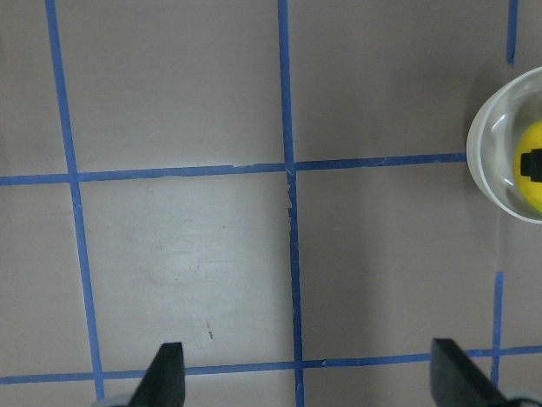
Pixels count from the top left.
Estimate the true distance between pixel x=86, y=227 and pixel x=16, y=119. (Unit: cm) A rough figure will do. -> Around 14 centimeters.
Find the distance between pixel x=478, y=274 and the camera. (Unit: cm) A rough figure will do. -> Around 47 centimeters.
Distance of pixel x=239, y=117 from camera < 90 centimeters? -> Yes.
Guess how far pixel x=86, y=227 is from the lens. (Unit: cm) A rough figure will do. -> Around 46 centimeters.
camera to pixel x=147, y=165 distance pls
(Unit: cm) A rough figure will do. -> Around 45 centimeters.
